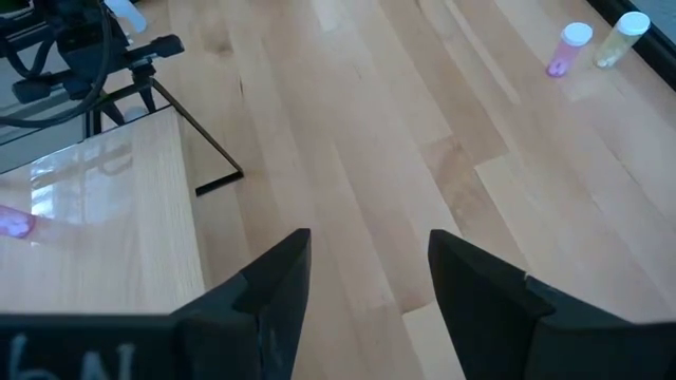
Does the right side of the frame lie nearer to the pink bottle near (576, 35) than the left side does? -> yes
Could a small leftward step, from the camera's view, help line the gripper up with the small white bottle near (632, 25)? -> no
With columns numbered from the left edge, is the column shift that would bring the pink bottle near (576, 35) to the centre positive or negative? -> negative
